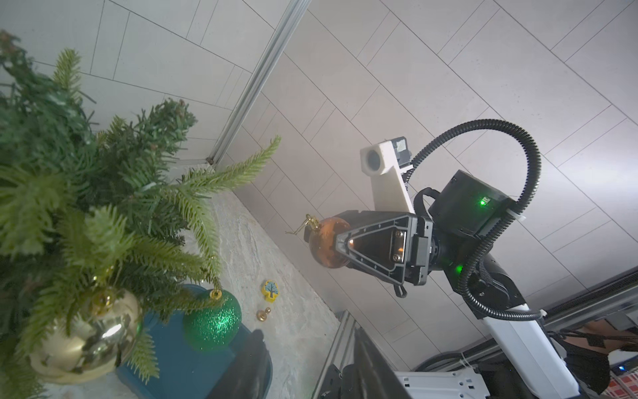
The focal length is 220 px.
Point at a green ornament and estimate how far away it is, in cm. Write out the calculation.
Pixel: (211, 326)
Endpoints: (205, 309), (227, 344)
Span in pixels = √((227 − 205)² + (344 − 309)²) = 41 px
Physical span ≈ 4.1 cm
Depth = focal length × physical span / span in pixels = 220 × 4.1 / 41 = 22.0 cm
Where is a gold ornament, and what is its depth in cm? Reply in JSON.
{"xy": [71, 359], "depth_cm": 13.5}
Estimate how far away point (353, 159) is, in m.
0.669
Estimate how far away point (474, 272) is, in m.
0.283
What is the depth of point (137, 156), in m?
0.151
